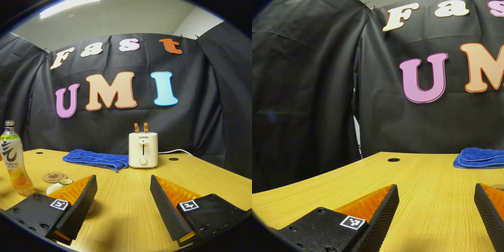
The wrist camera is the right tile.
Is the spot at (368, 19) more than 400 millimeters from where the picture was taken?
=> Yes.
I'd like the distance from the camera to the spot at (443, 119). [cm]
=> 68.8 centimeters.
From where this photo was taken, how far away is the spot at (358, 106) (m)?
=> 0.855 meters.
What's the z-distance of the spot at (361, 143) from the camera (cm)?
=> 83.9 centimeters.
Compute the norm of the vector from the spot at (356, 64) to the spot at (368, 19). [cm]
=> 45.1 centimeters.
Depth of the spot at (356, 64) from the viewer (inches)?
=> 33.6 inches.
